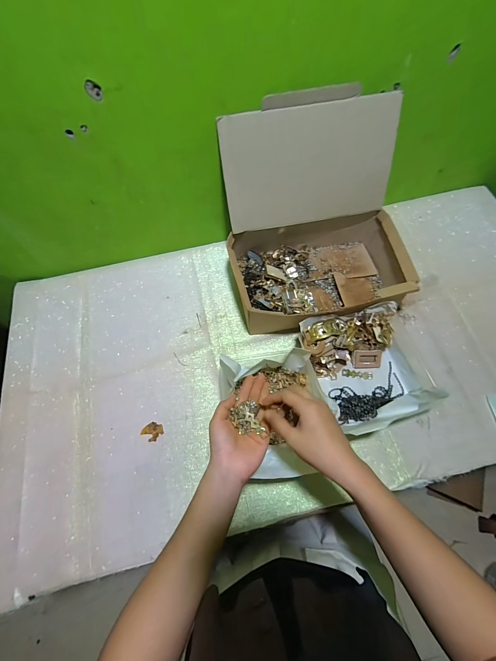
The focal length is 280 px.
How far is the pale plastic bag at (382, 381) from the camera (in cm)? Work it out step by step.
Edge pixels: (330, 315), (386, 426)
Physical span: about 23.2 cm
Span in the image = sqrt((386 - 330)^2 + (426 - 315)^2) = 124 px
Distance = focal length * physical span / span in the image = 280 * 23.2 / 124 = 52.4 cm
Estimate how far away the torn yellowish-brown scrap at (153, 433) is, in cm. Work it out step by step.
Edge pixels: (162, 425), (148, 440)
Physical span: about 3.9 cm
Span in the image = sqrt((162 - 148)^2 + (440 - 425)^2) = 21 px
Distance = focal length * physical span / span in the image = 280 * 3.9 / 21 = 52.0 cm
